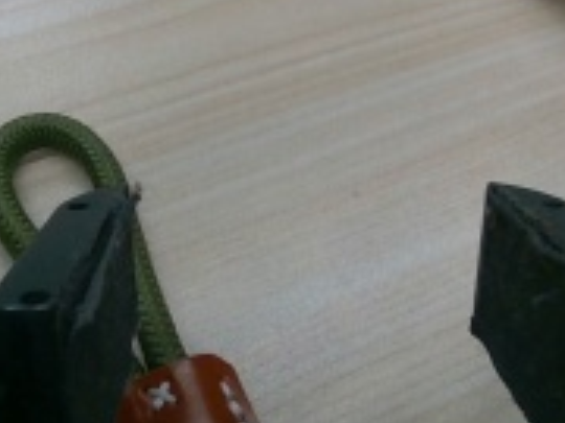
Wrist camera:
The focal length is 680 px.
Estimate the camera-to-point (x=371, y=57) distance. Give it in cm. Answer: 17.3 cm
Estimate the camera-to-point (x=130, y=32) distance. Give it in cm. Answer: 16.8 cm
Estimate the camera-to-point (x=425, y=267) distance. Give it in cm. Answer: 14.5 cm
